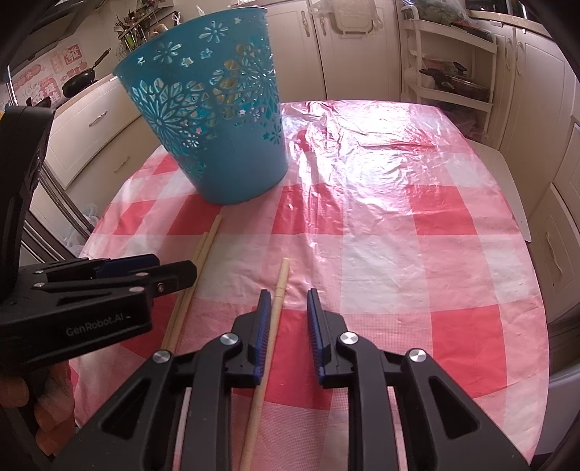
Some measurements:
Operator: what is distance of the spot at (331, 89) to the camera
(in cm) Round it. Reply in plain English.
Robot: The camera depth at the spot at (331, 89) is 87 centimeters.
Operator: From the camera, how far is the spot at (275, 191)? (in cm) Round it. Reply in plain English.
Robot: The camera depth at the spot at (275, 191) is 20 centimeters.
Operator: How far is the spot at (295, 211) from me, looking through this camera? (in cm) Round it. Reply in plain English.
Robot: The spot at (295, 211) has a depth from the camera of 18 centimeters.
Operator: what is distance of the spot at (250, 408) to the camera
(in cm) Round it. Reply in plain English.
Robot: The spot at (250, 408) has a depth from the camera of 10 centimeters.
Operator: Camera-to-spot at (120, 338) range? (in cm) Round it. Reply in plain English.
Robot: In camera coordinates, the spot at (120, 338) has a depth of 6 centimeters.
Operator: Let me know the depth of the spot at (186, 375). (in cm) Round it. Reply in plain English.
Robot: Seen from the camera, the spot at (186, 375) lies at a depth of 6 centimeters.
